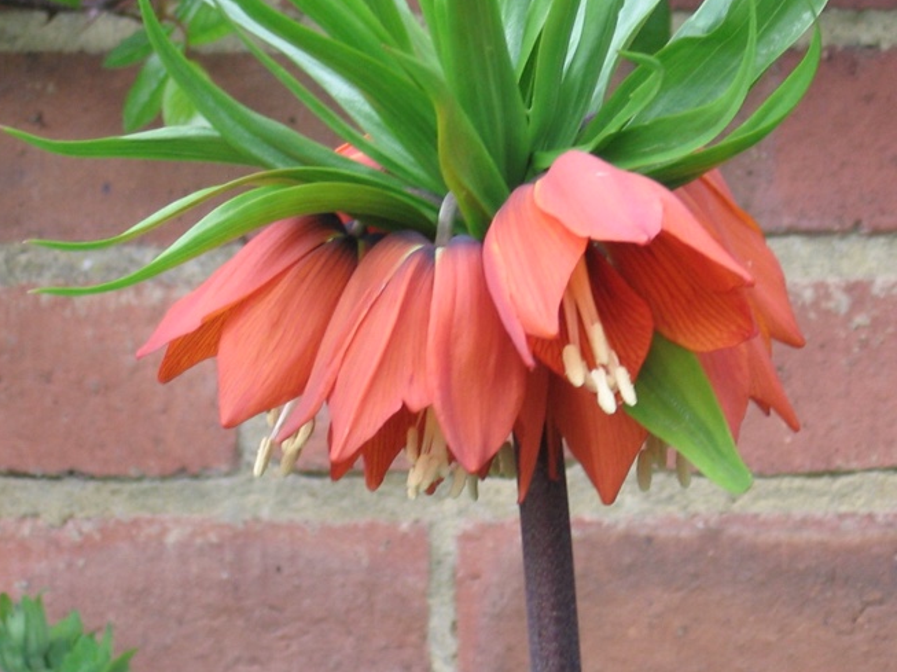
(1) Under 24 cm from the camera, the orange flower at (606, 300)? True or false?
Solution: false
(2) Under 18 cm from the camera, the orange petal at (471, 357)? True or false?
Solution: false
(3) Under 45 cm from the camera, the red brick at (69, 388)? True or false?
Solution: false
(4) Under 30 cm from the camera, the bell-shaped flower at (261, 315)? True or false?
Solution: false
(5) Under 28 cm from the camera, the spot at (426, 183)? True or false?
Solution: false
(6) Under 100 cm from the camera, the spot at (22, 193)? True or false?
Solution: true
